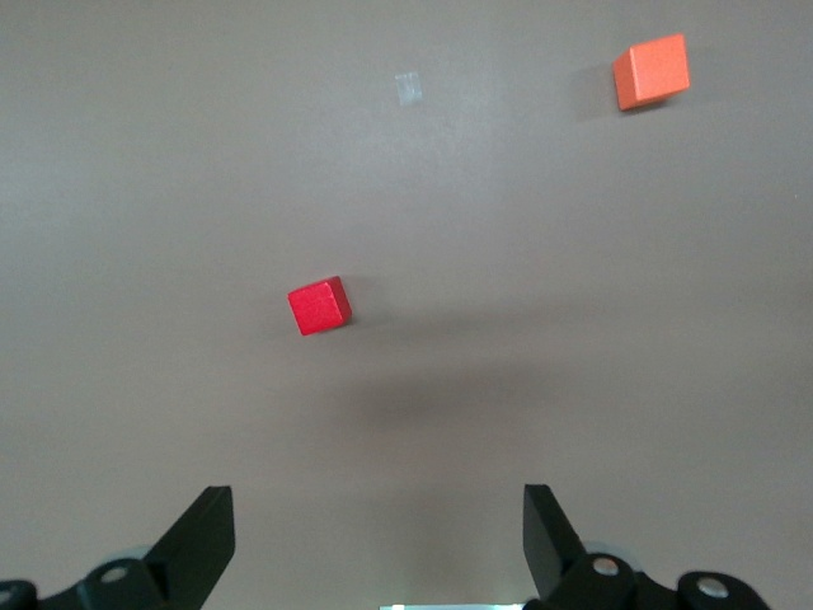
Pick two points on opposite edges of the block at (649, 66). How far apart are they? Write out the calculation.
Physical size ≈ 5.5 cm
Opposite edges: (643, 42), (659, 101)
Apparent size = √((659 - 643)² + (101 - 42)²) = 61 px
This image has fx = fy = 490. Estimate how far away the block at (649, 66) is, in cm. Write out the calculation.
Depth = focal length × physical size / apparent size = 490 × 5.5 / 61 = 44.2 cm
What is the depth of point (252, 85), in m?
0.522
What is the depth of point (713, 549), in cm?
59.7
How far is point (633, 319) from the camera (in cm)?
54.7
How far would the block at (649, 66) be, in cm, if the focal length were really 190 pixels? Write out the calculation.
Depth = focal length × physical size / apparent size = 190 × 5.5 / 61 = 17.1 cm
